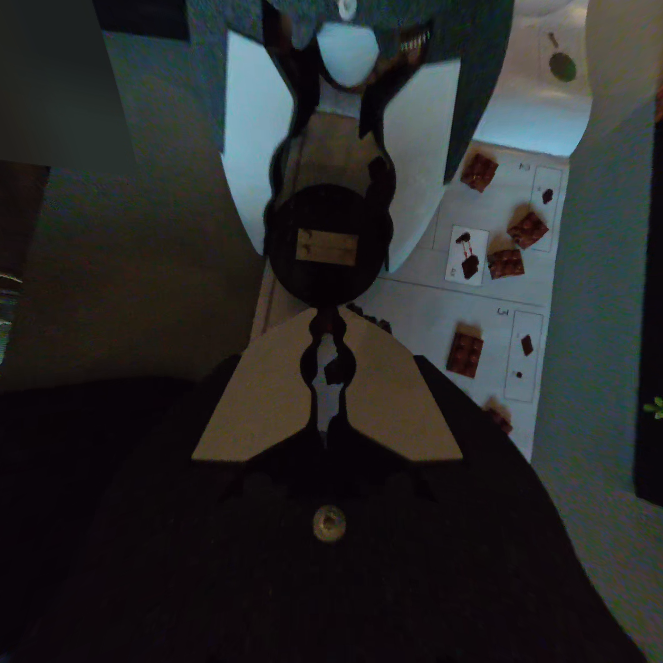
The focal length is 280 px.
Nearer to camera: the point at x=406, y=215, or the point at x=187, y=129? the point at x=406, y=215
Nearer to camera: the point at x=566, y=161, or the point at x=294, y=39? the point at x=294, y=39
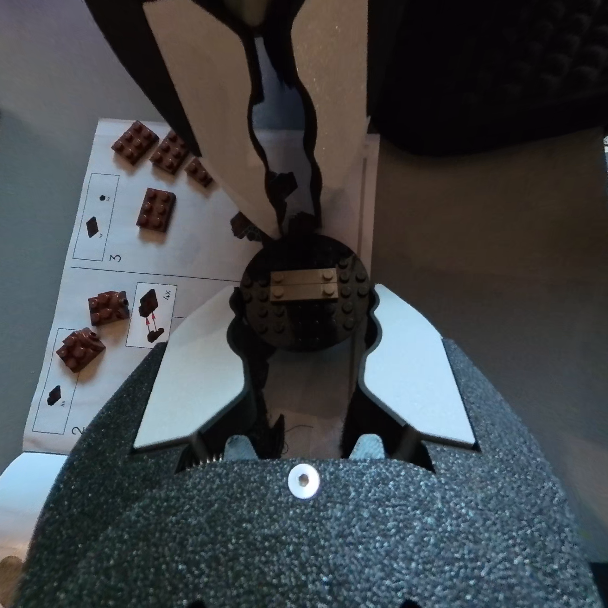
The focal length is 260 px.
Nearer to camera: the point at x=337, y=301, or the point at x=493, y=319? the point at x=337, y=301
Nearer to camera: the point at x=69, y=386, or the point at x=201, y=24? the point at x=201, y=24
